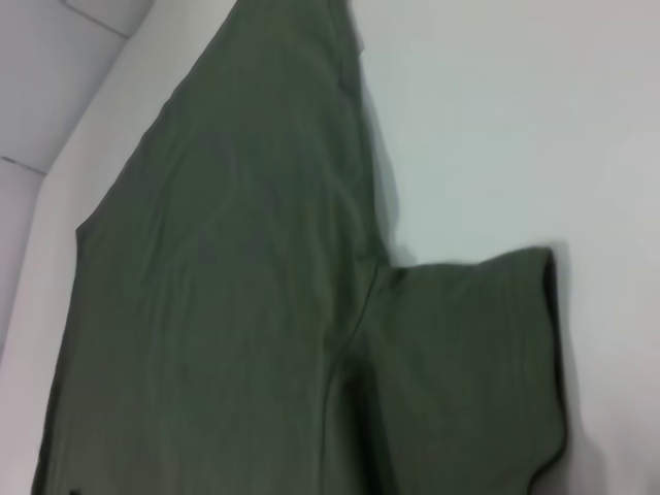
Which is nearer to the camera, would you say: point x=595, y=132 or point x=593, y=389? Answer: Point x=593, y=389.
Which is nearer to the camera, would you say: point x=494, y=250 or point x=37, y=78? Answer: Point x=494, y=250.
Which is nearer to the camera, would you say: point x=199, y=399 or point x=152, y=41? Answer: Point x=199, y=399.
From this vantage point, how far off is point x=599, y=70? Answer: 256 mm.
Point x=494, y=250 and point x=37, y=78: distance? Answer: 1032 mm.
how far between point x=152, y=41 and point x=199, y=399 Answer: 645 mm.
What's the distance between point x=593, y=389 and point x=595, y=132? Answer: 101 mm.
